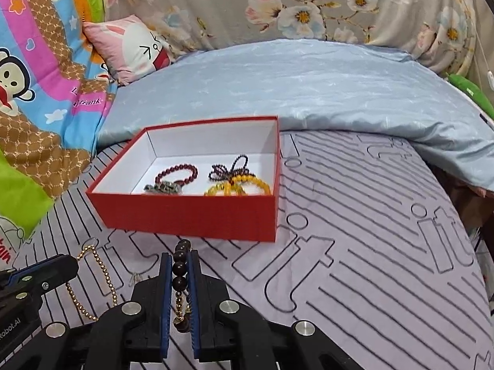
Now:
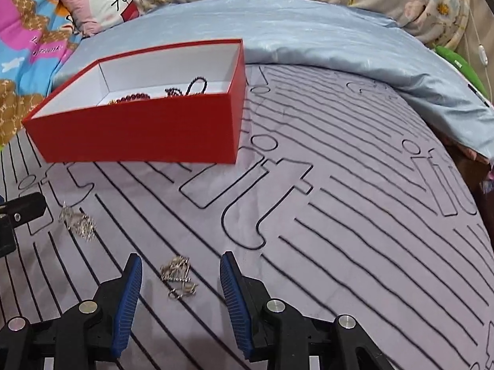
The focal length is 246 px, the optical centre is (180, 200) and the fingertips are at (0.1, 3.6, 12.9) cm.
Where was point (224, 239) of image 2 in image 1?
[267, 305]
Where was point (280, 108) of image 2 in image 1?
[310, 184]
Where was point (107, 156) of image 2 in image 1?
[166, 230]
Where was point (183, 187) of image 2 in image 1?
[235, 263]
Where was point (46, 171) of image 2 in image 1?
[109, 236]
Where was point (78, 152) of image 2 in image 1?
[139, 224]
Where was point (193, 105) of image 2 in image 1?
[244, 202]
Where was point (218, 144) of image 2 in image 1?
[262, 227]
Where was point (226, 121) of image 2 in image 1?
[270, 213]
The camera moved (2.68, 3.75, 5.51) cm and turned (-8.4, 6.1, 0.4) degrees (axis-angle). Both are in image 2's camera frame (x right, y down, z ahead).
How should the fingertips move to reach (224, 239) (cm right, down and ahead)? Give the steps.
In image 1: (267, 305)
Lens distortion: too large to triangulate
Depth ≈ 16.0 cm
Right of the camera = (x − centre x) × depth ÷ focal length = (224 − 180) × 16.0 ÷ 246 = 2.9 cm
Down from the camera = (y − centre y) × depth ÷ focal length = (239 − 200) × 16.0 ÷ 246 = 2.5 cm
Offset = (right, down, depth) − fingertips = (2.9, 2.5, 16.0) − (0.1, 3.6, 12.9) = (2.8, -1.1, 3.1) cm
Would the fingertips close on that exact spot? no
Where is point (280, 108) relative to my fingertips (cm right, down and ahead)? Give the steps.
In image 1: (310, 184)
Lens distortion: too large to triangulate
Depth ≈ 24.7 cm
Right of the camera ≈ 11.2 cm
Down from the camera ≈ -10.3 cm
Offset = (right, down, depth) − fingertips = (11.2, -10.3, 24.7) − (0.1, 3.6, 12.9) = (11.1, -13.9, 11.8) cm
Would the fingertips close on that exact spot? no
